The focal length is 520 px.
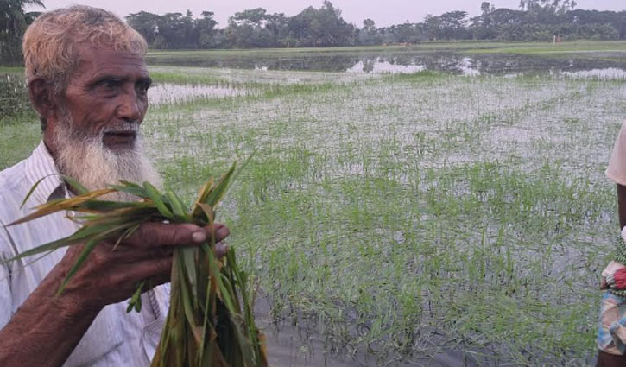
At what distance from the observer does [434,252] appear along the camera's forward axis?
400 centimetres

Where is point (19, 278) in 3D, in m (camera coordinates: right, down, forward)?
(-0.69, 0.22, 1.21)

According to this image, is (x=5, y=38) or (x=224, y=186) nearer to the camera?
(x=224, y=186)

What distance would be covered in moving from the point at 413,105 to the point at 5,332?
1188cm

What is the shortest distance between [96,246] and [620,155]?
6.95 ft

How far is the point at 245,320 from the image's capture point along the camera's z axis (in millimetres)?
1127

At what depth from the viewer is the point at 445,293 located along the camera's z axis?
11.4 ft

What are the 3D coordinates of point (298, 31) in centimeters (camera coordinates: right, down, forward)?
(-211, -2188, 7481)

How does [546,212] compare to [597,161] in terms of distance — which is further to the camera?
[597,161]

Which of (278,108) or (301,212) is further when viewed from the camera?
(278,108)

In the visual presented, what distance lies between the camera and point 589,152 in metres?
7.29

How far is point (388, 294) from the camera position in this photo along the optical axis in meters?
3.47

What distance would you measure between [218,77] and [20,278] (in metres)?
22.5

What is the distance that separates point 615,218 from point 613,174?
9.40ft

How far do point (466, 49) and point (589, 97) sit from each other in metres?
37.2

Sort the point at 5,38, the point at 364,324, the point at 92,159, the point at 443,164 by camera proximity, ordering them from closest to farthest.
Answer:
the point at 92,159 < the point at 364,324 < the point at 443,164 < the point at 5,38

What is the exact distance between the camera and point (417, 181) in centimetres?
568

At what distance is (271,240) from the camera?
432 centimetres

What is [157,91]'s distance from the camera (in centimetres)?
1758

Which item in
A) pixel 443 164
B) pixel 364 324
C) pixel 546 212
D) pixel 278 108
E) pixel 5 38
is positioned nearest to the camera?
pixel 364 324

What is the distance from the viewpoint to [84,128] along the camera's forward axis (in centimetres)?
149

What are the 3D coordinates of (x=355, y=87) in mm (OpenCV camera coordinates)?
(1378, -3121, 16922)

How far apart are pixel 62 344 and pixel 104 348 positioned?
0.26 metres
